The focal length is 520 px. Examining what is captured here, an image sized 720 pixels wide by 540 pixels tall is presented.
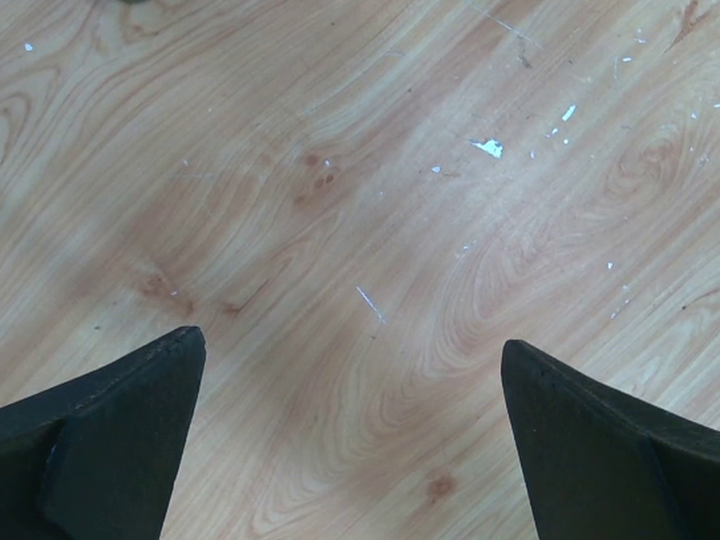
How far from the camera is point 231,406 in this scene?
0.813 feet

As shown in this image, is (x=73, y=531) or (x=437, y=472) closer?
(x=73, y=531)

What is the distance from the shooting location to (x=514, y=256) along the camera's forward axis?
0.257m

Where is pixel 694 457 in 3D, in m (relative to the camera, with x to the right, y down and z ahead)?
(0.044, 0.025, 0.068)

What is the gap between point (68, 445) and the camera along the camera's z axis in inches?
3.15

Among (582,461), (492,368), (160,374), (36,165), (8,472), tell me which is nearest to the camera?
(8,472)

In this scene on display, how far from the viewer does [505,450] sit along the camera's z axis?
269mm

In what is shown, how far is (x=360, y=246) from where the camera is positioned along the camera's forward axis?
246 mm

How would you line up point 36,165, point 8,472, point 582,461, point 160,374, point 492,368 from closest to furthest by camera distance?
point 8,472 < point 582,461 < point 160,374 < point 36,165 < point 492,368

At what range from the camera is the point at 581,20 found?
0.810 ft

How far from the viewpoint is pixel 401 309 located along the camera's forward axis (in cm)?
25.3

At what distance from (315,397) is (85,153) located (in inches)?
6.02

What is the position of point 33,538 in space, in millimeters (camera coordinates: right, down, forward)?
(-47, 38, 72)

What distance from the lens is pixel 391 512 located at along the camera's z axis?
26.5cm

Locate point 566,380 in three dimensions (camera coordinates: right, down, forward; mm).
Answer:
(43, 23, 109)

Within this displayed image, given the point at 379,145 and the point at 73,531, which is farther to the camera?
the point at 379,145

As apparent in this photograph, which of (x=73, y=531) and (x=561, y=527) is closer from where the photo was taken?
(x=73, y=531)

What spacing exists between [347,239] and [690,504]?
191 millimetres

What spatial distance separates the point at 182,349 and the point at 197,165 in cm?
12.4

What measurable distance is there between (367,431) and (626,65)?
219 mm

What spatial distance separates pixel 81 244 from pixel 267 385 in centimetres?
10.6

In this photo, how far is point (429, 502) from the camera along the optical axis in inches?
10.52

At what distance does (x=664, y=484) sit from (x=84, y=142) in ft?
0.786
